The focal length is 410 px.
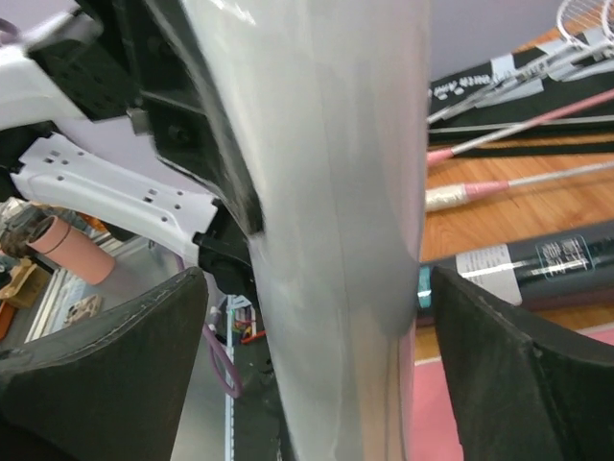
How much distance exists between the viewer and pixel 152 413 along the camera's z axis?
0.103 m

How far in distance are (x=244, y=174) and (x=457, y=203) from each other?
41.7 cm

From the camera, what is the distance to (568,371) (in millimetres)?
65

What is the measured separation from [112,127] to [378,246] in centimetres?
66.5

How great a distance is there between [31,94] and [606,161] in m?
0.527

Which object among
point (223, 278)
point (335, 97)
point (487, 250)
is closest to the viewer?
point (335, 97)

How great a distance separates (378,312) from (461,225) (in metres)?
0.385

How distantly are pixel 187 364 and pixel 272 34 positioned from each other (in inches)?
3.92

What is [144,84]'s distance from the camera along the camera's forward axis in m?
0.143

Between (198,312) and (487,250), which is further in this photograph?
(487,250)

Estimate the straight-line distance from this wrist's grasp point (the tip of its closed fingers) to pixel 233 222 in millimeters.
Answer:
292

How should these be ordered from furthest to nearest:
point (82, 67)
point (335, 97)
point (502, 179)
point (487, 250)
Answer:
point (502, 179) > point (487, 250) > point (82, 67) > point (335, 97)

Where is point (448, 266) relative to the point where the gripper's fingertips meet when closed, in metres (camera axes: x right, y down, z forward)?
(0.129, 0.015, 0.216)

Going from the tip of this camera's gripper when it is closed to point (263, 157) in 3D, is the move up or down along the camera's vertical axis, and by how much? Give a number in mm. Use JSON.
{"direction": "up", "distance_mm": 33}

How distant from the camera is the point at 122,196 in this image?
1.369 ft

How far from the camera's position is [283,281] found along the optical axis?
0.108 metres

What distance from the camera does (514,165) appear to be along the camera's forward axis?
474mm

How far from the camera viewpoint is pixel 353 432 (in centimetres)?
13.5

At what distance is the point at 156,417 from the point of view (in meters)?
0.106

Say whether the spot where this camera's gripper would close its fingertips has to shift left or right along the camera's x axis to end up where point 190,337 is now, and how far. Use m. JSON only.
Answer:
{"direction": "left", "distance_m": 0.036}

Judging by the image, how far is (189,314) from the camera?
0.432 ft

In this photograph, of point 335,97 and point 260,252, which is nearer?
point 335,97

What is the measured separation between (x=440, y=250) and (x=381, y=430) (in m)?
0.343

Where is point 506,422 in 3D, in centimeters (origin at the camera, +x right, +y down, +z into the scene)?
(4.3, 4.1, 8.7)

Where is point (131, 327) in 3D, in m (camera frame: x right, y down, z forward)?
(-0.039, 0.021, 0.093)

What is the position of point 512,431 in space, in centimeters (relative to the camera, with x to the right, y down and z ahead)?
(4.3, 4.2, 8.4)

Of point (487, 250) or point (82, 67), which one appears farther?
point (487, 250)
